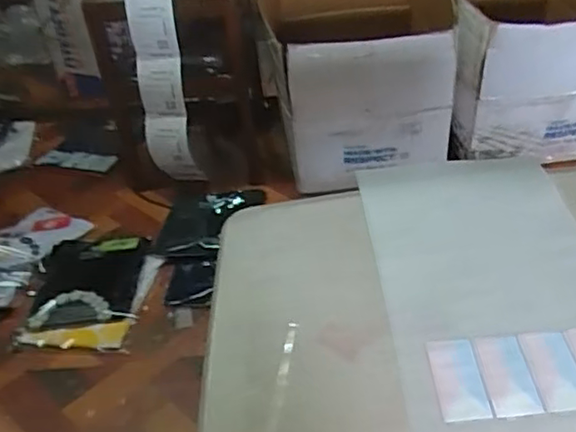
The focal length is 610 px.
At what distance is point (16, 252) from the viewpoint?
1.428m

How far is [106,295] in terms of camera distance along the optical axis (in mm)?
1323

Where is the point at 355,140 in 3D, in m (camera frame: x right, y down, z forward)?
(0.167, -0.186, 1.484)

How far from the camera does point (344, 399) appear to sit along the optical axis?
38.7 centimetres

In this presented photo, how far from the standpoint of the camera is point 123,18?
1.311m

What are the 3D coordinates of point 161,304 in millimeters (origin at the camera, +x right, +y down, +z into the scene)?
(-259, 182, 1314)

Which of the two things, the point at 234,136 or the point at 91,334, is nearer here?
the point at 91,334

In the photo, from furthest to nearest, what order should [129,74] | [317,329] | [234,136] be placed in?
1. [234,136]
2. [129,74]
3. [317,329]

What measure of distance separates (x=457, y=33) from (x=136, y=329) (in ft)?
3.013

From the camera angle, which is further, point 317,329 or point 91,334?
point 91,334

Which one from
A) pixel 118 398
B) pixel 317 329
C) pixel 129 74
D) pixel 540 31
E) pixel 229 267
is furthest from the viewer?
pixel 129 74

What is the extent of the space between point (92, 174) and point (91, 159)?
53 millimetres

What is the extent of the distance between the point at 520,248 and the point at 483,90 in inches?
42.32

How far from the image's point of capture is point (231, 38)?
1441 mm

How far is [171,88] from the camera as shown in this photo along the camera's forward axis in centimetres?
141.9

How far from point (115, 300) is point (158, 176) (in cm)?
44.1

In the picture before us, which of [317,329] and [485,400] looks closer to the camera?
[485,400]

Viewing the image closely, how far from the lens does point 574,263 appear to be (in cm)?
44.6

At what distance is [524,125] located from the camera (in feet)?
4.812

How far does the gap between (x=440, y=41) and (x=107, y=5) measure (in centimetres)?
70.6

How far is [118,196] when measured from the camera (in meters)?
1.595

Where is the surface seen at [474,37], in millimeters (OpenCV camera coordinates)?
(423, -404, 1335)
